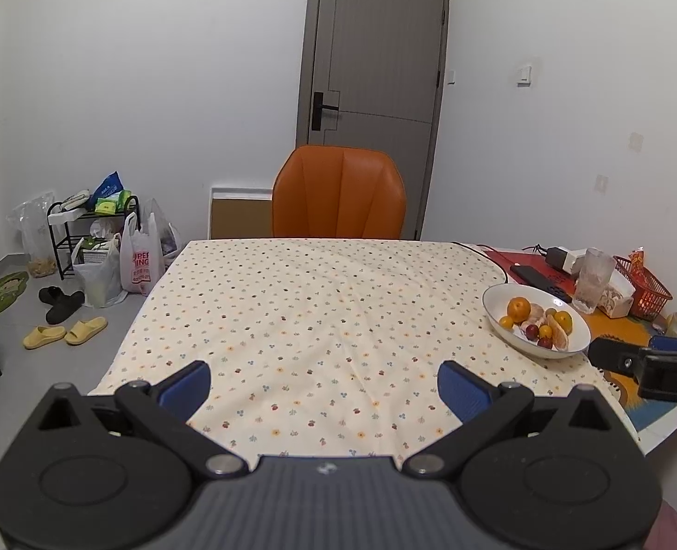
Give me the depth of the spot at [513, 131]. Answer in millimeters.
Estimated at 1312 millimeters.
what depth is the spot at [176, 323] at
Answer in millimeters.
460 millimeters.
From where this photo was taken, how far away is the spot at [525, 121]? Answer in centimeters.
Estimated at 122.1 centimeters.
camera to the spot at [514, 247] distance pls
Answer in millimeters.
1378 millimeters from the camera.
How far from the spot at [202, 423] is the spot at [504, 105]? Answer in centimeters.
They're about 169.0 centimeters apart.
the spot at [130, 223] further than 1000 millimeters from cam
yes
